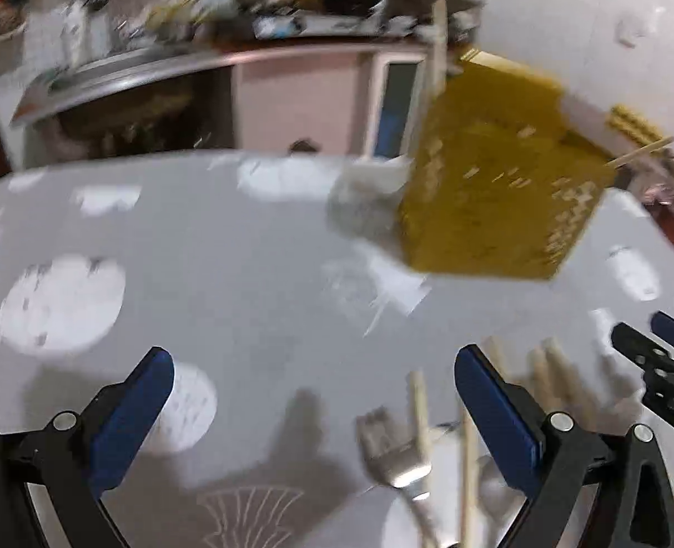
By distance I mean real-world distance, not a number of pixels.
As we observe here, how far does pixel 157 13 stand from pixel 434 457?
1.434 m

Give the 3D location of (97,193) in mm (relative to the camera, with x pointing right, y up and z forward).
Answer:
(-239, 78, 277)

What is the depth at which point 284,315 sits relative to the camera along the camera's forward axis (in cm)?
22.2

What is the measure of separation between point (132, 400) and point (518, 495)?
0.663 ft

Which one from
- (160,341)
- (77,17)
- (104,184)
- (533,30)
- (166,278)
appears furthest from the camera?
(533,30)

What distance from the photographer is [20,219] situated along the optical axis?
233 millimetres

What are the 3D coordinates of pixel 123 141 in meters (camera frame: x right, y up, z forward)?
(-0.748, 0.461, 0.974)

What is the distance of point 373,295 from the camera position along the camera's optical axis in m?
0.244

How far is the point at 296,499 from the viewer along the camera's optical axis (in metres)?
0.146

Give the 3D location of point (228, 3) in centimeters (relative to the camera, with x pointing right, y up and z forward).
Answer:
(-43.0, 111.5, 104.2)

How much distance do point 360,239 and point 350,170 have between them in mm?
100

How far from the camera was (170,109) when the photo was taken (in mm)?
803

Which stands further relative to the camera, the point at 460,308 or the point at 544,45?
the point at 544,45

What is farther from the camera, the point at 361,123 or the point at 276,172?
the point at 361,123

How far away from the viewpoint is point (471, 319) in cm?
24.0

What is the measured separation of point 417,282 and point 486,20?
1924 millimetres

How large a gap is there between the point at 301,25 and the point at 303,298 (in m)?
1.023

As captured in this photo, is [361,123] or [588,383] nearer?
[588,383]

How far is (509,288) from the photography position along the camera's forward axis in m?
0.268

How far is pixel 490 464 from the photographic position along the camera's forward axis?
0.164 m

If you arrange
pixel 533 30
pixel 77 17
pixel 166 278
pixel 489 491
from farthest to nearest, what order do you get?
pixel 533 30 > pixel 77 17 > pixel 166 278 > pixel 489 491

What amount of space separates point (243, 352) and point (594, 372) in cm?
27.1

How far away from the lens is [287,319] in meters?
0.221
